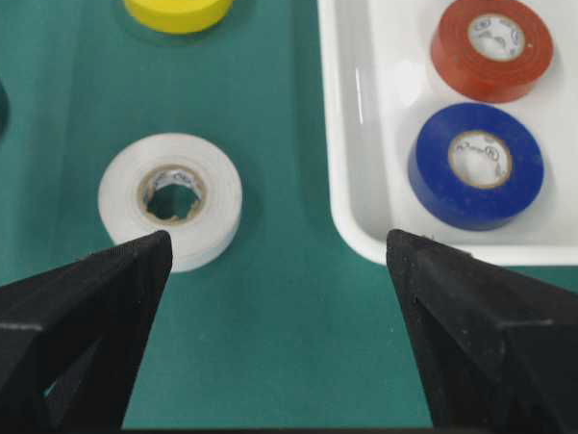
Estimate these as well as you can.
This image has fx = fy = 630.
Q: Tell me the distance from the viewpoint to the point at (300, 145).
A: approximately 37 cm
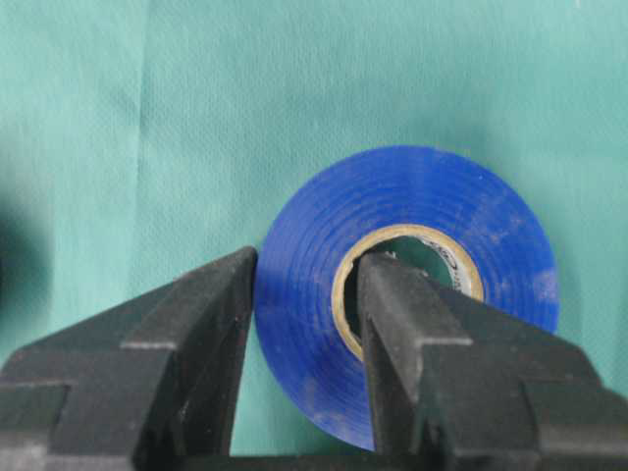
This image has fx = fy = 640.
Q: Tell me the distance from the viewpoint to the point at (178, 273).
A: approximately 17 cm
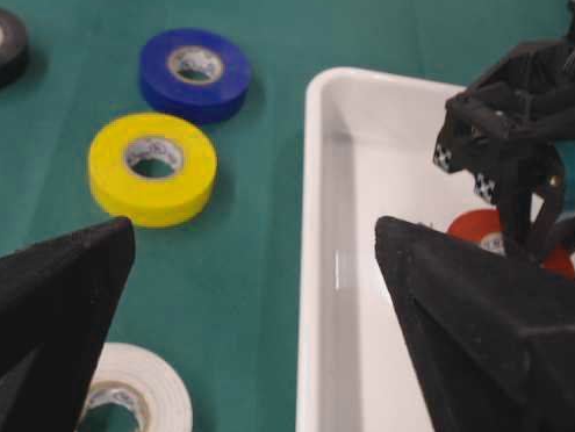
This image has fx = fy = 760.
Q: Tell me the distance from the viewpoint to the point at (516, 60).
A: approximately 35 cm
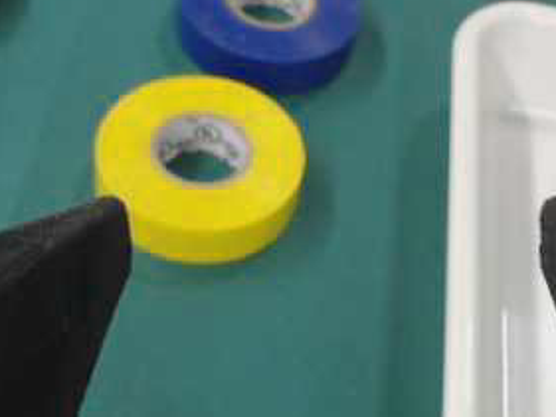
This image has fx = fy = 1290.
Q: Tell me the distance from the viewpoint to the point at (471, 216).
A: approximately 42 cm
